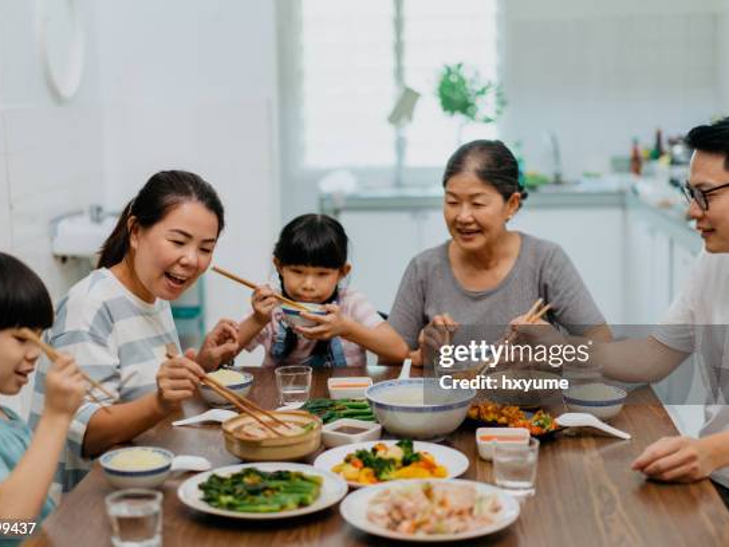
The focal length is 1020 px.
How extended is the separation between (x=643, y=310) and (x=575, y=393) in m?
3.28

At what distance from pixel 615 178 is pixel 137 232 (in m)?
4.19

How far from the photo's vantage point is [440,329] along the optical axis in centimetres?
243

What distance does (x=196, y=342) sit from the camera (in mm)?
4879

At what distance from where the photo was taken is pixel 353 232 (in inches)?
217

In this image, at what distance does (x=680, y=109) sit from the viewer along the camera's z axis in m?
5.98

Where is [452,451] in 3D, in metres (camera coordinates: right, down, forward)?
(0.16, 0.32, 1.82)

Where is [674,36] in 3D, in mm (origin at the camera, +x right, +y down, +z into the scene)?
(1786, -1362, 5905)

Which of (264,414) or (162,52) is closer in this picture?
(264,414)

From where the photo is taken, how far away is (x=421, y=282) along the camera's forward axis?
280cm

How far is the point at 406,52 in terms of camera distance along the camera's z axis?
601 cm

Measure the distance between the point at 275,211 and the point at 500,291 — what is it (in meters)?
2.40

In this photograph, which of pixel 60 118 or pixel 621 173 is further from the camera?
pixel 621 173

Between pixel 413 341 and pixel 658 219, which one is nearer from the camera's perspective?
pixel 413 341

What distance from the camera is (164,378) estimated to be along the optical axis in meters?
1.84

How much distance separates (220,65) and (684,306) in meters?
2.96

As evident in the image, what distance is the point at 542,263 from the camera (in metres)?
2.72

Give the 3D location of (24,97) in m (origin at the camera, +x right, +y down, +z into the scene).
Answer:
(-1.26, -0.65, 3.78)

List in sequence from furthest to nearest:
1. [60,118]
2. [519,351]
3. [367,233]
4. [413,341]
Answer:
[367,233] > [60,118] > [413,341] > [519,351]

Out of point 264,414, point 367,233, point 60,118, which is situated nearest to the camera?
point 264,414

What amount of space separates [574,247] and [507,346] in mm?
3420

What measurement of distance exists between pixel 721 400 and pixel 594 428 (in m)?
0.41

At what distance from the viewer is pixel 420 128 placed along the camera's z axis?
19.8ft
